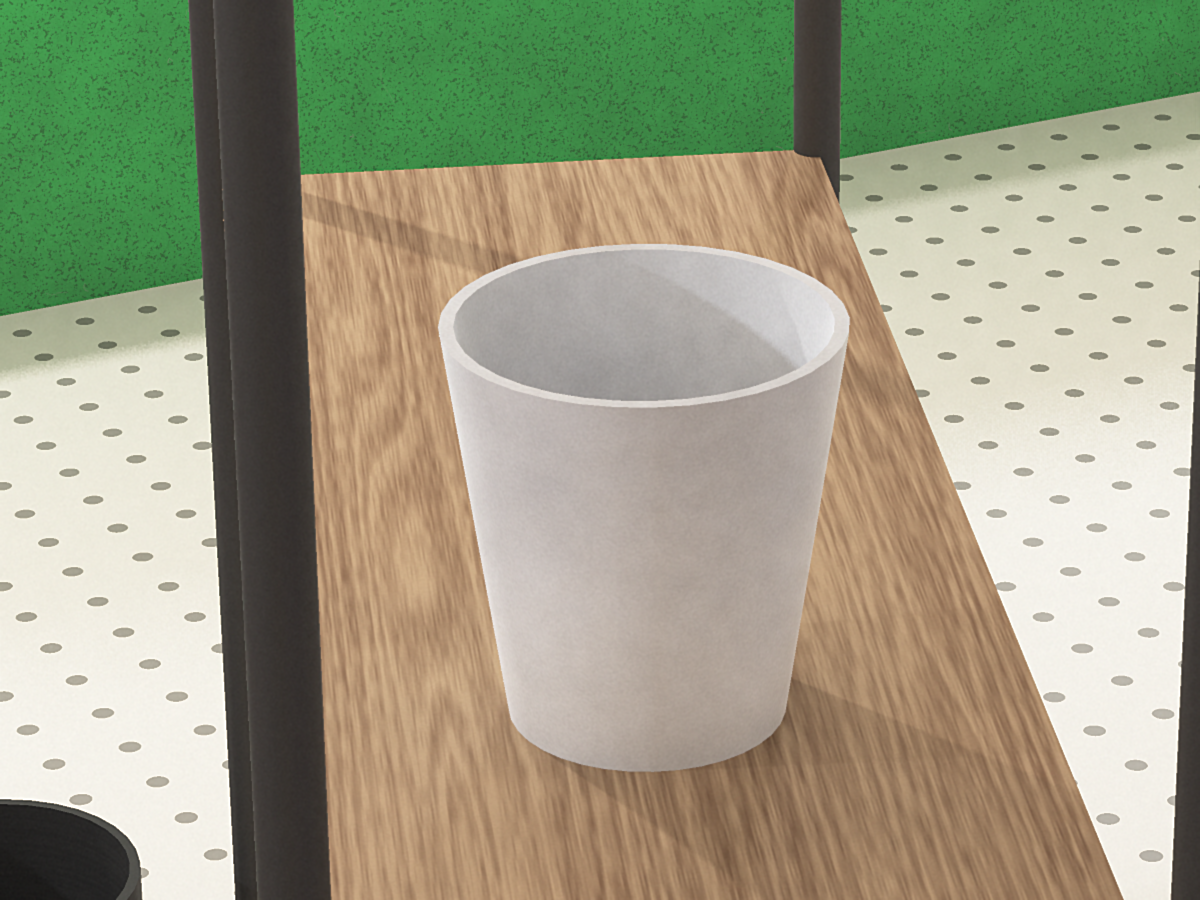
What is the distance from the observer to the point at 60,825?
134.1cm

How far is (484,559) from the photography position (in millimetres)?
943

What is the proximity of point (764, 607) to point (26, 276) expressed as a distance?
98.7cm

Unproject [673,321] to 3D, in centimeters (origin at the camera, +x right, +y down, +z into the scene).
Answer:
(1.5, -2.7, 97.0)

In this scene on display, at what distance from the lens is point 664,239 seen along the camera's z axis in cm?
119.9

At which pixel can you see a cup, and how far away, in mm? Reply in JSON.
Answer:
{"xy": [645, 499], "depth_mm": 906}

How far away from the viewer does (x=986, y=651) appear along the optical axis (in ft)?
3.243

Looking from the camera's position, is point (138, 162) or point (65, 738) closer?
point (65, 738)

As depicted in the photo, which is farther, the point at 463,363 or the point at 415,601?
the point at 415,601

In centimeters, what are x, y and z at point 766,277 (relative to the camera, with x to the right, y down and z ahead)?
(3.4, -3.6, 95.8)

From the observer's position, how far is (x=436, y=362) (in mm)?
1129

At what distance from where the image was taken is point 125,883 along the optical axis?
132.5cm

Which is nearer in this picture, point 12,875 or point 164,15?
point 12,875

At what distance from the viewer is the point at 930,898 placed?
89.6 cm

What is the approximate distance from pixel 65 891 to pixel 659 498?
19.25 inches

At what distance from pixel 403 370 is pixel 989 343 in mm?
745

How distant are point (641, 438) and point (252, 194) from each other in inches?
6.91

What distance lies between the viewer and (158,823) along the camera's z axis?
1.502m
